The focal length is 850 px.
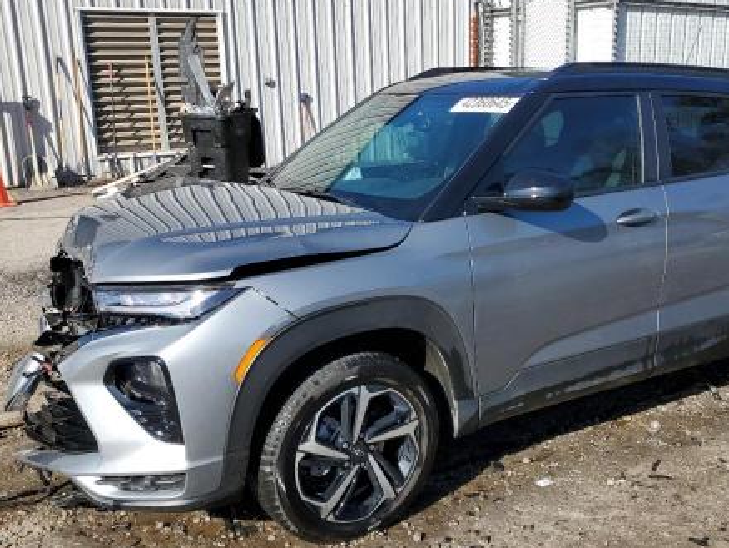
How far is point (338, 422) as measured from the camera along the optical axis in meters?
3.14

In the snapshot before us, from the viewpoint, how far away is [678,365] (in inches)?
160

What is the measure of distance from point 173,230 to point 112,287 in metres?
0.32

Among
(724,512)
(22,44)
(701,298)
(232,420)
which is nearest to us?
(232,420)

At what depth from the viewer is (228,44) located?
519 inches

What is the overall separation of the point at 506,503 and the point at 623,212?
4.52 feet

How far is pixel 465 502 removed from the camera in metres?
3.55

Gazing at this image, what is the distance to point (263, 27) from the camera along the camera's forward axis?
13405 mm

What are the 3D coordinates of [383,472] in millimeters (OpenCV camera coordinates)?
(74, 765, 3237)

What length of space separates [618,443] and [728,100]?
1.88 meters

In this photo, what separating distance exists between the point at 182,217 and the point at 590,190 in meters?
1.74

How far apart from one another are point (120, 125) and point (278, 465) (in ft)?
35.9

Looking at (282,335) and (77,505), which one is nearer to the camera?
(282,335)

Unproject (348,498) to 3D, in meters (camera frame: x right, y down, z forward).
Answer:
(-0.06, 0.86, 3.23)

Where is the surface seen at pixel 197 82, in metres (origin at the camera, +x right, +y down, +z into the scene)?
(-1.78, -2.04, 9.30)

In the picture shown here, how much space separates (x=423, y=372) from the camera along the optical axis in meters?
3.41

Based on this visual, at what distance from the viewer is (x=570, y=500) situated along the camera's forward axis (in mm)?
3553

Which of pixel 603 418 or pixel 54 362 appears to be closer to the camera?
pixel 54 362

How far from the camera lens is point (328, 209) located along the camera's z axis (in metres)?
3.43

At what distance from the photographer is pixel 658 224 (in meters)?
3.80

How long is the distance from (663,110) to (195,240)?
2353mm

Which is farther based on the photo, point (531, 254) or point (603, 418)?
point (603, 418)

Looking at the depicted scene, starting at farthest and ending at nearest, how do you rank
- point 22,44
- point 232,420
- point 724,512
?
point 22,44 → point 724,512 → point 232,420
